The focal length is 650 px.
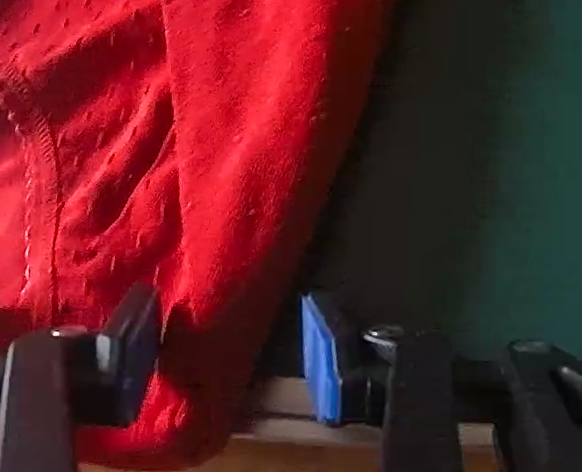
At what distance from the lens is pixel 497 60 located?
20.2 cm

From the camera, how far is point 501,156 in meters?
0.19

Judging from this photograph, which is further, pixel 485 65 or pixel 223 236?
pixel 485 65

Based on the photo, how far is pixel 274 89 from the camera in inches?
6.81

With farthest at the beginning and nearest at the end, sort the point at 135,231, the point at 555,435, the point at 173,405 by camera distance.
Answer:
the point at 135,231, the point at 173,405, the point at 555,435

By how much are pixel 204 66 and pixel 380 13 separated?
0.06m

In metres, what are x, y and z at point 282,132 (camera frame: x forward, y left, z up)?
(0.168, 0.002, 0.027)

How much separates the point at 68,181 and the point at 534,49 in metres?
0.15

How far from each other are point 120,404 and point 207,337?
0.06m

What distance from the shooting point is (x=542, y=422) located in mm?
73

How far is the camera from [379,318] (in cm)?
18.5

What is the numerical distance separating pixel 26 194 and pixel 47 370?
119mm

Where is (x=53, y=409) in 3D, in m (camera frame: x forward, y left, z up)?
(0.072, 0.027, -0.021)

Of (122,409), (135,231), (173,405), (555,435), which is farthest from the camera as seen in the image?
(135,231)

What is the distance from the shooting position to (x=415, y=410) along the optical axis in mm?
77

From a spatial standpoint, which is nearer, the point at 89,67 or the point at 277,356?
the point at 277,356

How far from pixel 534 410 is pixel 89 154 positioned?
0.15m

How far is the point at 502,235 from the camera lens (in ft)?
0.60

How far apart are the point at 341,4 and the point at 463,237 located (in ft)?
0.25

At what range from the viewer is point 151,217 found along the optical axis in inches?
6.94

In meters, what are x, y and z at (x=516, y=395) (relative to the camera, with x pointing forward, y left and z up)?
(0.082, -0.030, -0.022)

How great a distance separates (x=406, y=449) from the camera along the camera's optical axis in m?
0.07

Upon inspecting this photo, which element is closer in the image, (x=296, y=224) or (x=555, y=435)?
(x=555, y=435)
